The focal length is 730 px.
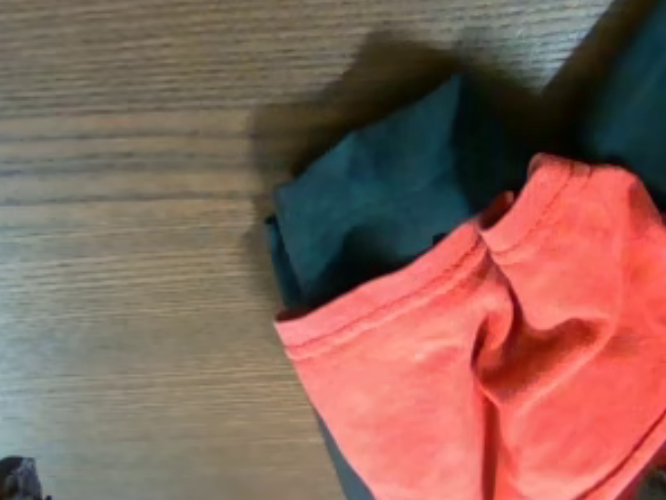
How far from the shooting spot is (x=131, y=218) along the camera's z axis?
22.4 centimetres

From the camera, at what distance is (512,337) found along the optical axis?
22.5cm

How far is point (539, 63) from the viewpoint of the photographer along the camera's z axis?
196 millimetres

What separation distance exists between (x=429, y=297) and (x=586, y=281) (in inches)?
1.71

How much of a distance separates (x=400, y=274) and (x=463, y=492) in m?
0.098

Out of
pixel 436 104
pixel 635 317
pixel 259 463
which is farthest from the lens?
pixel 259 463

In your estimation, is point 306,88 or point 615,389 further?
point 615,389

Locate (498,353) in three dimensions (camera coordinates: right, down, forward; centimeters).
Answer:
(5.2, 3.2, 22.9)

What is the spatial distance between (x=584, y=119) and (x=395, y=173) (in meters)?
0.055

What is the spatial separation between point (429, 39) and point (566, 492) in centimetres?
15.9

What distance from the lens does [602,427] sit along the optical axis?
236 millimetres

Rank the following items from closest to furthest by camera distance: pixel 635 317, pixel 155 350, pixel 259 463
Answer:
pixel 635 317
pixel 155 350
pixel 259 463

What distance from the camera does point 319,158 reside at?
0.212 metres

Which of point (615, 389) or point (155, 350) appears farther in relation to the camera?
point (155, 350)

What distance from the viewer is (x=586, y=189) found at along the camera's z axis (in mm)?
184

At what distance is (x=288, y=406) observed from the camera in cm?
26.6

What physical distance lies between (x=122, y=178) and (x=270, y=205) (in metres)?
0.045

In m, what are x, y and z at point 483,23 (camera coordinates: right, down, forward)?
(0.040, -0.060, 0.190)

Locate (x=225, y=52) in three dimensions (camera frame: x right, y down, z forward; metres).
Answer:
(-0.029, -0.053, 0.196)

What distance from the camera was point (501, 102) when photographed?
0.662 feet

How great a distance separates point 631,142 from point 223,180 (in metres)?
0.116

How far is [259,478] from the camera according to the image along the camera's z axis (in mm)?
288

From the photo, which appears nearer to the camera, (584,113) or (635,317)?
(584,113)
